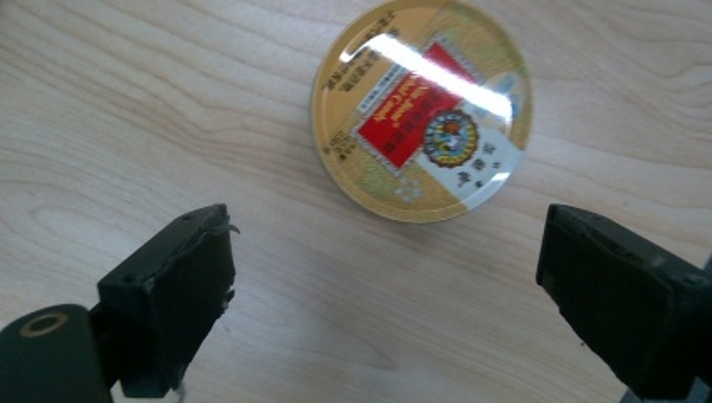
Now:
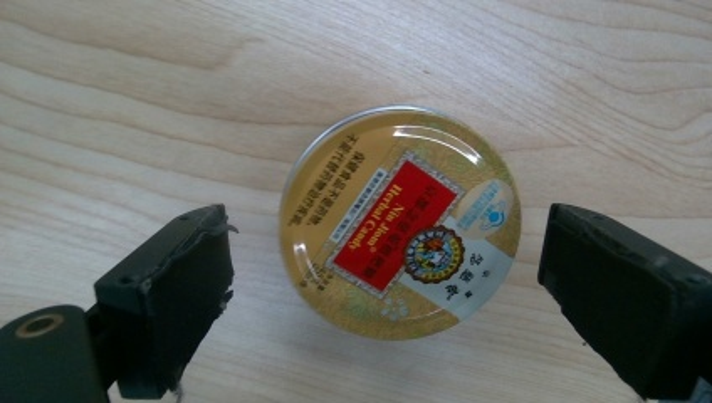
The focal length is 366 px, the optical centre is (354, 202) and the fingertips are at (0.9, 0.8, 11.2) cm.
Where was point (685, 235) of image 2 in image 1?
[678, 182]
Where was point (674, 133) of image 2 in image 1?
[669, 81]
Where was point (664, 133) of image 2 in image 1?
[660, 80]
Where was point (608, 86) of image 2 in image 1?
[614, 28]
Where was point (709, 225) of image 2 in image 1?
[699, 176]
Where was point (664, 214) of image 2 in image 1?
[658, 158]
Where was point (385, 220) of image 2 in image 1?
[410, 96]
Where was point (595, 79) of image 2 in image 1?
[602, 20]
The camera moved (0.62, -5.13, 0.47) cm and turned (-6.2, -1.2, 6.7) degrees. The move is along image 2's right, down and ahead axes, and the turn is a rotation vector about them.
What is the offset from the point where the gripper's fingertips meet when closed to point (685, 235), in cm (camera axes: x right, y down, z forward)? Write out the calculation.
Match in image 1: (678, 182)
Lens distortion: small
With the camera's turn undone = (678, 182) rotated by (6.2, 1.2, -6.7) degrees = (691, 101)
Disparity in y = 101 − 235 = -134 px
Pixels from centre = 101 − 202 = -101 px
Depth = (focal length × move down − pixels from centre × move ahead) ÷ disparity = (366 × (-5.13) − (-101) × 0.47) ÷ (-134) = (-1877.58 − (-47.47)) ÷ (-134) = -1830.11 ÷ (-134) = 13.7 cm
Right of the camera ≈ 12.6 cm
Down from the camera ≈ 1.3 cm
Offset = (right, down, depth) − fingertips = (12.6, 1.3, 13.7) − (0.9, 0.8, 11.2) = (11.7, 0.5, 2.5) cm
Between the fingers? no
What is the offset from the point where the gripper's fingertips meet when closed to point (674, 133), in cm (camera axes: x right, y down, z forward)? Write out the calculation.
Match in image 1: (669, 81)
Lens distortion: small
With the camera's turn undone = (669, 81) rotated by (6.2, 1.2, -6.7) degrees = (679, -7)
Disparity in y = -7 − 133 = -140 px
Pixels from centre = -7 − 202 = -209 px
Depth = (focal length × move down − pixels from centre × move ahead) ÷ disparity = (366 × (-5.13) − (-209) × 0.47) ÷ (-140) = (-1877.58 − (-98.23)) ÷ (-140) = -1779.35 ÷ (-140) = 12.7 cm
Right of the camera = (x − centre x) × depth ÷ focal length = (674 − 354) × 12.7 ÷ 366 = 11.1 cm
Down from the camera = (y − centre y) × depth ÷ focal length = (133 − 202) × 12.7 ÷ 366 = -2.4 cm
Offset = (right, down, depth) − fingertips = (11.1, -2.4, 12.7) − (0.9, 0.8, 11.2) = (10.2, -3.2, 1.5) cm
Between the fingers? no
